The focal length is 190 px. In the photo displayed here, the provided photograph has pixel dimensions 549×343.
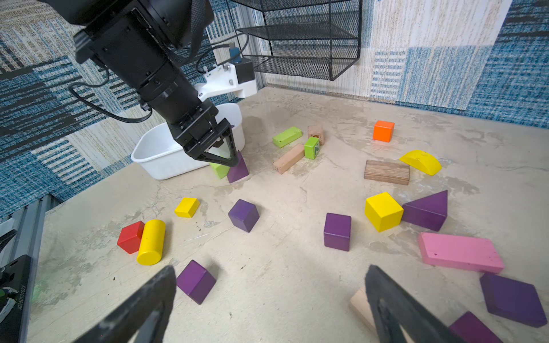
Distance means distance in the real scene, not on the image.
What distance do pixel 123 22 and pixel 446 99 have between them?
566mm

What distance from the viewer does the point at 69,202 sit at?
1.478 feet

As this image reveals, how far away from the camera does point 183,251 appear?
11.31 inches

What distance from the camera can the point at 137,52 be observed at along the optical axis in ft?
0.654

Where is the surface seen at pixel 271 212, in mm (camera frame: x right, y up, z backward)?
(0, -62, -307)

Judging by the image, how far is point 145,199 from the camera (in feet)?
1.304

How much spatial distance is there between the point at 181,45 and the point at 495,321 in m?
0.395

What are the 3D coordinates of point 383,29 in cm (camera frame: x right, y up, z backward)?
(25.2, 29.5, -43.1)

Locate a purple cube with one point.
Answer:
[238,171]

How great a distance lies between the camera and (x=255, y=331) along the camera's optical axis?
200mm

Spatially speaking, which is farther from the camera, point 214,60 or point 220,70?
point 214,60

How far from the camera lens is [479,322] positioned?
0.160 m

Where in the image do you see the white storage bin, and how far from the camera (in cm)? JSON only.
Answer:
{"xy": [161, 168], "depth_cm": 40.2}

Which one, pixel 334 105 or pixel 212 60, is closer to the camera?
pixel 334 105

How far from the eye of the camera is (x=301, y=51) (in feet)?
1.969

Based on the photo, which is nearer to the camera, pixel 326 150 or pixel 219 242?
pixel 219 242

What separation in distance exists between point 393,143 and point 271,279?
0.313 meters

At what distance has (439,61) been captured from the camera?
39.2cm

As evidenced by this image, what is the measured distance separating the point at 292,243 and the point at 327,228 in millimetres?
55
